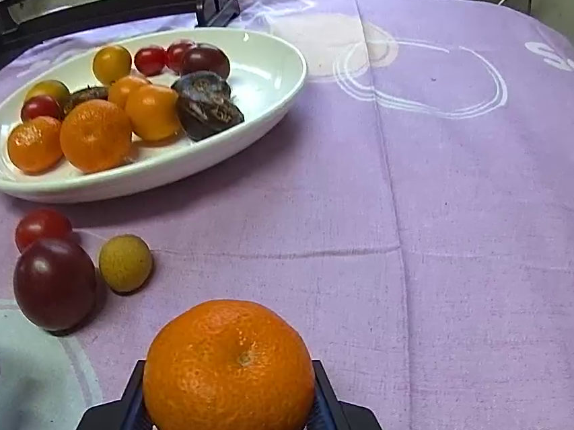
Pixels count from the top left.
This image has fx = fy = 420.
| required jaw opening for the small yellow fruit @ column 125, row 262 (centimeters) | 2.5 |
| the purple cloth @ column 498, row 268 observed depth (centimeters) | 16.4 |
| the white plate @ column 267, row 74 distance to camera (centimeters) | 30.2 |
| d(the purple cloth @ column 498, row 268, the white plate @ column 267, row 74) (centimeters) | 22.7 |
